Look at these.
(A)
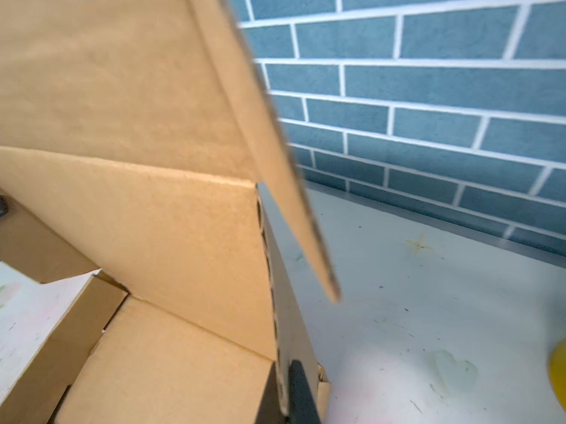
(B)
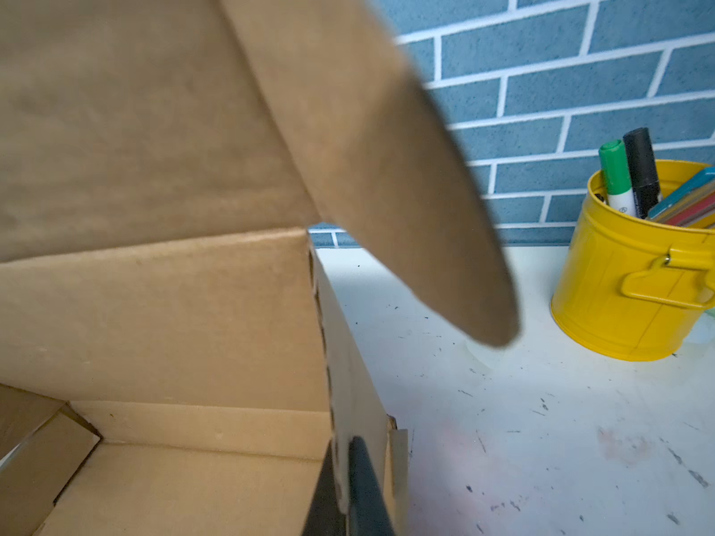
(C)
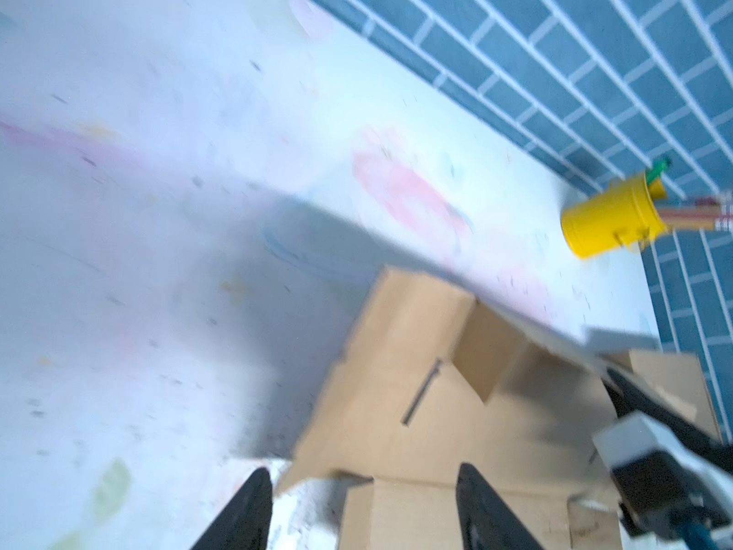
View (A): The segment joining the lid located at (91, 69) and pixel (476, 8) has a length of 282 mm.
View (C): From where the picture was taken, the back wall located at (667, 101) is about 502 mm away.
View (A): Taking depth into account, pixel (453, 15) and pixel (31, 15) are 287 mm apart.
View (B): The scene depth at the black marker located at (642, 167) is 243 mm.
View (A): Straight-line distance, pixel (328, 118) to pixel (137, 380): 385 mm.
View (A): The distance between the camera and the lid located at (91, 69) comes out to 69 mm.
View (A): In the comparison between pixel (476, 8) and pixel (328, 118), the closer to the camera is pixel (476, 8).
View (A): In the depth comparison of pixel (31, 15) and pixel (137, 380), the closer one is pixel (31, 15).
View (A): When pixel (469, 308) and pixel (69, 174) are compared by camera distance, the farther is pixel (469, 308).
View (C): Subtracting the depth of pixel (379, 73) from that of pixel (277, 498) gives -203 mm.
